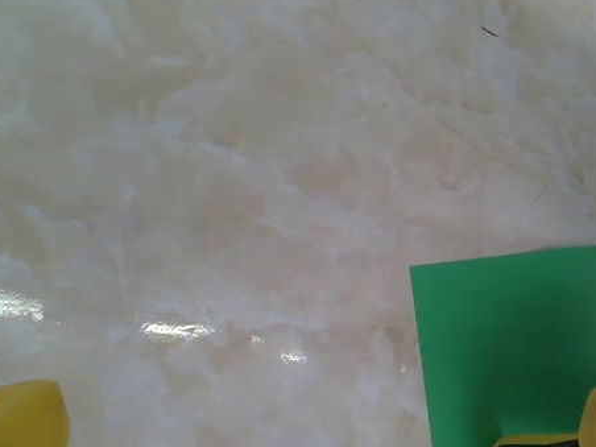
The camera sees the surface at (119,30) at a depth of 20.1 cm.
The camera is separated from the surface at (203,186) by 20.4 cm.
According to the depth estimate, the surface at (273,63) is 22.1 cm from the camera.
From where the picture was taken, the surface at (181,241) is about 19.9 cm away.
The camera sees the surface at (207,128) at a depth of 20.8 cm.
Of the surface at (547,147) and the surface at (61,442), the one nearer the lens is the surface at (61,442).
